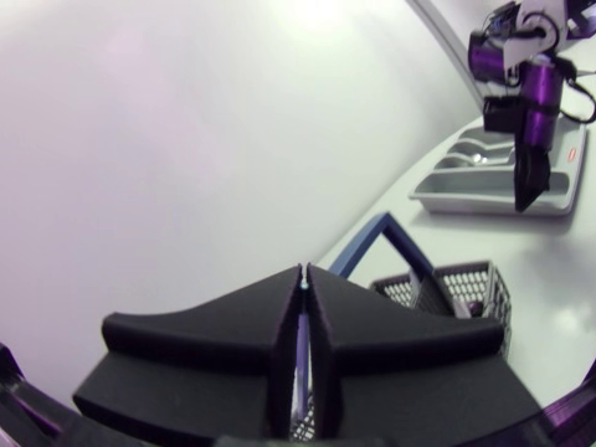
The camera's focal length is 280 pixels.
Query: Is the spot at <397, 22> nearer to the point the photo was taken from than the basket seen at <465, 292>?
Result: no
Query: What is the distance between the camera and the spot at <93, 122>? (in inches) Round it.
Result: 22
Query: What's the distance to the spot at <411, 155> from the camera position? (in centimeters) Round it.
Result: 89
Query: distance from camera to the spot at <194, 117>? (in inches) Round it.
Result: 26
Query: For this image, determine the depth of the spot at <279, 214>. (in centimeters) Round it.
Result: 74
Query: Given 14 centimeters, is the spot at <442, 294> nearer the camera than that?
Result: no
